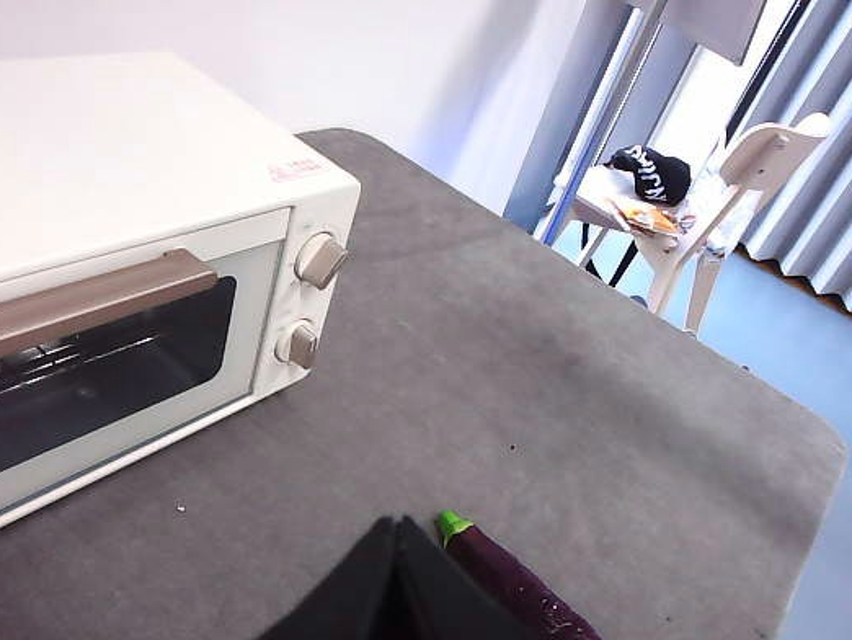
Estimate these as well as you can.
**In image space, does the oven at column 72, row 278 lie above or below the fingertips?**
above

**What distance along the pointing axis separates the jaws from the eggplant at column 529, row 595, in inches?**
12.2

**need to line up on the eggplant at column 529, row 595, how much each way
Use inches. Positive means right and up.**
(3.5, -9.0)

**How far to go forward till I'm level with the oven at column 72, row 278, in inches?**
9.8

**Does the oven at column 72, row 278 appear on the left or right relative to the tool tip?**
left

